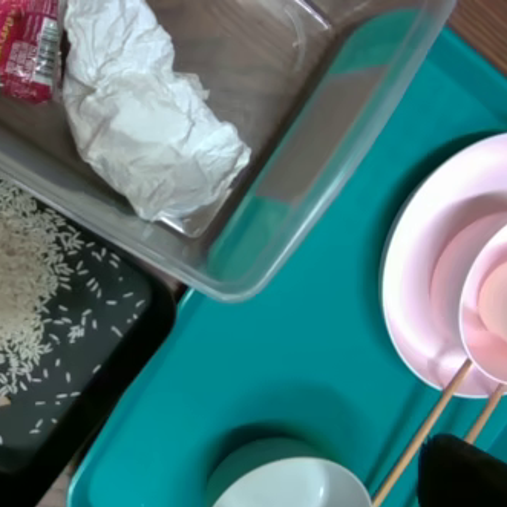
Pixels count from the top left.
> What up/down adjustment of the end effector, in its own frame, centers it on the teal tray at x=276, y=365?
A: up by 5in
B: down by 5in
B
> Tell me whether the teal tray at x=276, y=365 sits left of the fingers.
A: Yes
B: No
B
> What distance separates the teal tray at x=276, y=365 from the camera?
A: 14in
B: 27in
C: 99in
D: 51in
A
